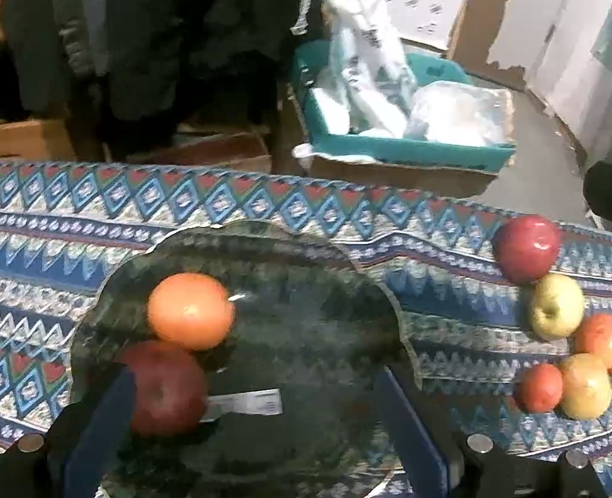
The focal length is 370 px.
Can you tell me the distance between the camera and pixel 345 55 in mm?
484

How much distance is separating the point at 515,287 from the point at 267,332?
0.913ft

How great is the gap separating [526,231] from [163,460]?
1.280ft

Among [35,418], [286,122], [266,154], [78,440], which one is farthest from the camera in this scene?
[266,154]

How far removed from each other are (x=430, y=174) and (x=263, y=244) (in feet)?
1.171

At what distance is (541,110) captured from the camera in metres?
1.544

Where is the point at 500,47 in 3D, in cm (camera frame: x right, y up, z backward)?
(97.9, 97.3, -144.2)

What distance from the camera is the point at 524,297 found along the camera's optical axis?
367 mm

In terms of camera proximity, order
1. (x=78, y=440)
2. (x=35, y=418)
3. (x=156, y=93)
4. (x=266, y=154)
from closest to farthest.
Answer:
1. (x=78, y=440)
2. (x=35, y=418)
3. (x=156, y=93)
4. (x=266, y=154)

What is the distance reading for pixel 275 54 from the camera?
522 millimetres

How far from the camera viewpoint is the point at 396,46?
58.8cm

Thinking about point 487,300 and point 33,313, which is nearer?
point 33,313

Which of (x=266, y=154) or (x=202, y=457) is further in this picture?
(x=266, y=154)

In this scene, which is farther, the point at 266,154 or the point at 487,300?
the point at 266,154

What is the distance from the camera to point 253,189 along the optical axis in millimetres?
363

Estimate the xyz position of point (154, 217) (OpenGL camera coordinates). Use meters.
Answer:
(-0.144, 0.031, -0.336)

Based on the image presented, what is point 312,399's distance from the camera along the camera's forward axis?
27.1cm

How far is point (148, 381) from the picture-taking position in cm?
20.6

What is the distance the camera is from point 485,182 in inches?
23.74

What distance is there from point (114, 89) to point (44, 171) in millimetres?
181

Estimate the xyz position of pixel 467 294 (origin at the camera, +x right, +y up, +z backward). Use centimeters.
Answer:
(16.0, -4.3, -34.2)

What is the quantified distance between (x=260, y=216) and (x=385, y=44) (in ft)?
1.415

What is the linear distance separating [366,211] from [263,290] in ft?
0.446
